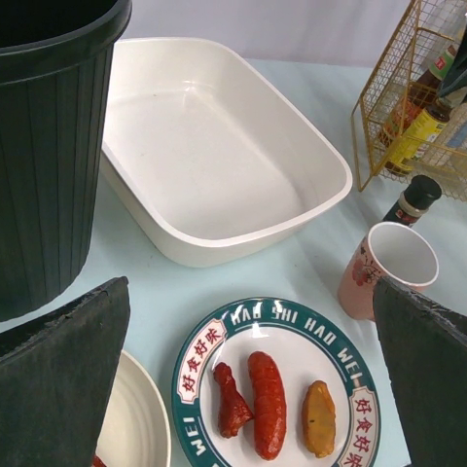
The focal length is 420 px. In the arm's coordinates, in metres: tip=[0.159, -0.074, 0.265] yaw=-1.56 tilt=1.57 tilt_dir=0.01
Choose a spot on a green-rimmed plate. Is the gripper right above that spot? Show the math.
Green-rimmed plate: pixel (209, 350)
Spot straight below the gripper: (171, 448)
Gap right in the image ~ 0.027 m
Gap up in the image ~ 0.091 m
Image right, in the arm's axes = (cos(yaw), sin(yaw)) = (cos(-1.56), sin(-1.56)) = (0.011, -1.000)
Image up, in the arm's axes = (-sin(yaw), cos(yaw)) = (1.000, 0.011)
Move = gap right * image right + gap up * image up = 0.027 * (0.011, -1.000) + 0.091 * (1.000, 0.011) = (0.091, -0.026) m
New position = tip + move = (0.159, -0.074) + (0.091, -0.026) = (0.250, -0.100) m
Length of the move = sqrt(0.091**2 + (-0.026)**2) = 0.095 m
Lined up (within 0.02 m)? 0.095 >= 0.02, so no
